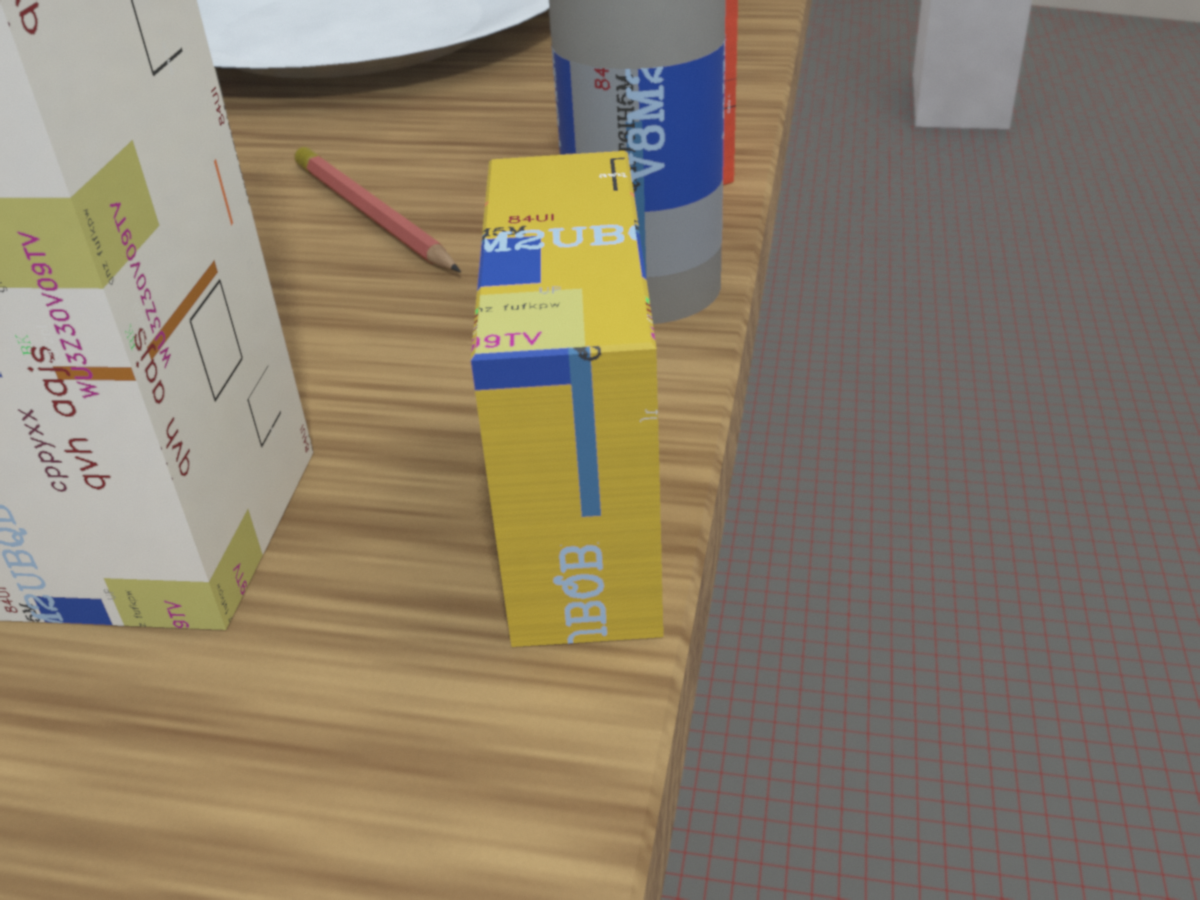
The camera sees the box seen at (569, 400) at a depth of 19.0 cm.
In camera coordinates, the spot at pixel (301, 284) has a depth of 35.0 cm.
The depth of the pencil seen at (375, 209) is 37.5 cm.
